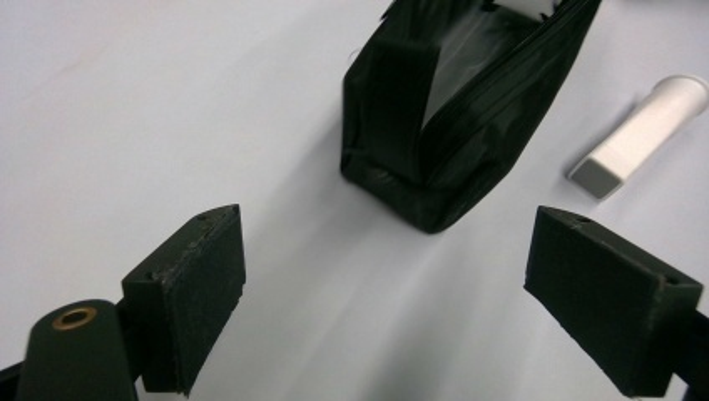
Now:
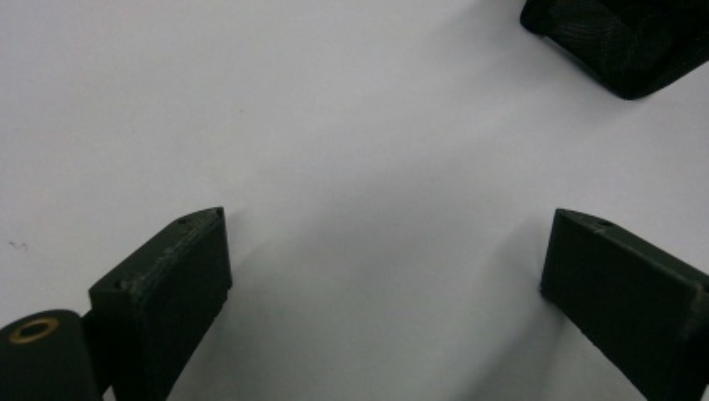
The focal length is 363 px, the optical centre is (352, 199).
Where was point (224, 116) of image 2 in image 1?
hidden
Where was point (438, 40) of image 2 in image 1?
[275, 210]
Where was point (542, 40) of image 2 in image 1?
[359, 191]
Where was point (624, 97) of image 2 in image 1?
[428, 233]
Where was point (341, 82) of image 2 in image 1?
hidden
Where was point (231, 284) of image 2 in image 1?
on the gripper
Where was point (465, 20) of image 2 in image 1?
[296, 182]
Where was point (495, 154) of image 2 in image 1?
[334, 320]
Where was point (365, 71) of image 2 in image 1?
hidden
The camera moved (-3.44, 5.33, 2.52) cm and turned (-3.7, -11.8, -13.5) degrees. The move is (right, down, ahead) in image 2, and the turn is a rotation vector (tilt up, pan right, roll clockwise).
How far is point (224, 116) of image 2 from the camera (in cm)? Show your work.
Same point in image 1: hidden, so can't triangulate
Depth by eye ≈ 12.7 cm
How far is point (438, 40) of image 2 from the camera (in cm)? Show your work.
Same point in image 1: (275, 210)
Lens distortion: small
With the camera's turn undone = (275, 210) rotated by (3.7, 11.8, 13.5) degrees = (352, 177)
Shift in y = 177 − 40 = 137 px
Pixels from centre = 177 − 199 = -22 px
Depth = (focal length × move down − pixels from centre × move ahead) ÷ shift = (363 × 5.33 − (-22) × 2.52) ÷ 137 = (1934.79 − (-55.44)) ÷ 137 = 1990.23 ÷ 137 = 14.5 cm
